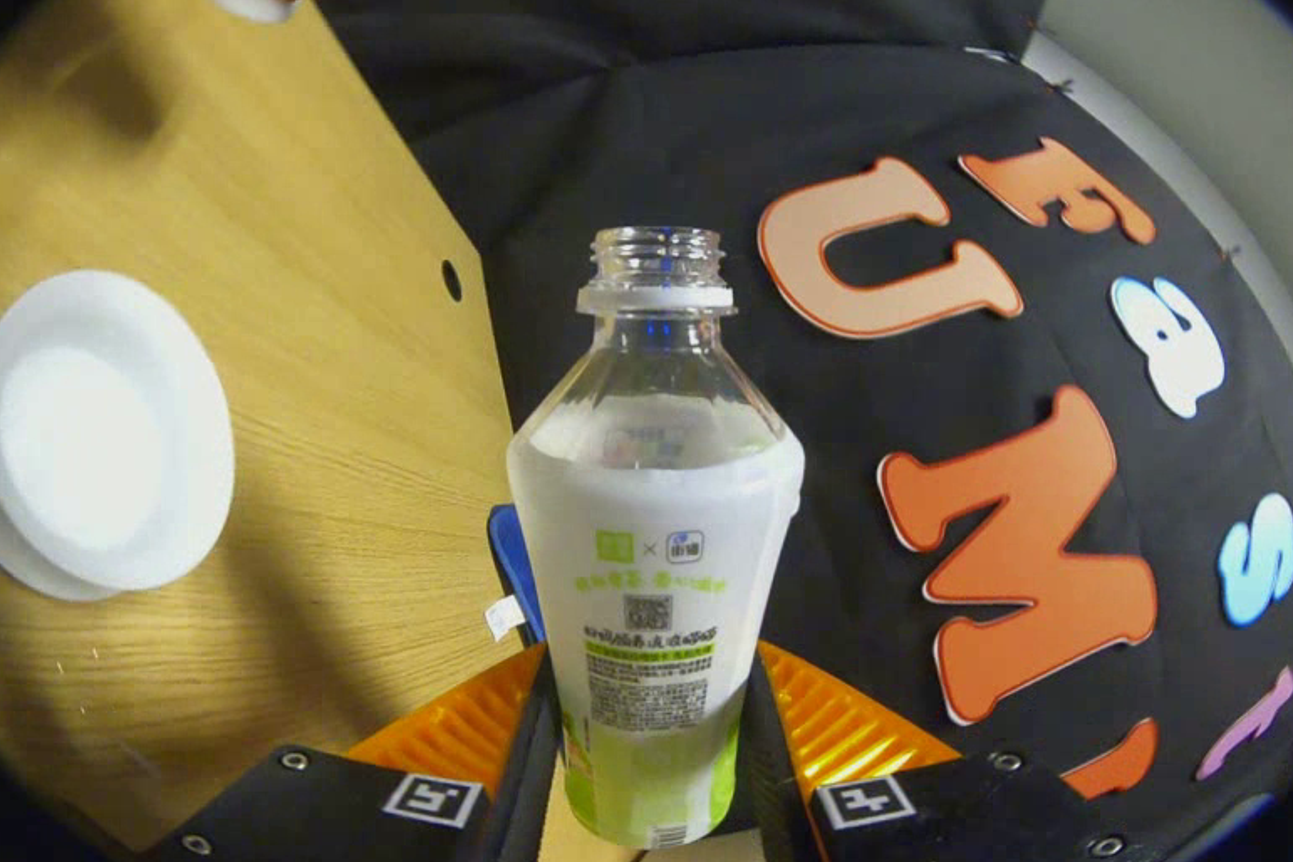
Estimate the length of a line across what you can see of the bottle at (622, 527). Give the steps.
Physical span ≈ 4.9 cm
Endpoints: (514, 503), (774, 562)
Apparent span = √((774 - 514)² + (562 - 503)²) = 267 px
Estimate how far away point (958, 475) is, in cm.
44.9
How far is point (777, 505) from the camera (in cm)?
9.0
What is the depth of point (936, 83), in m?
0.639
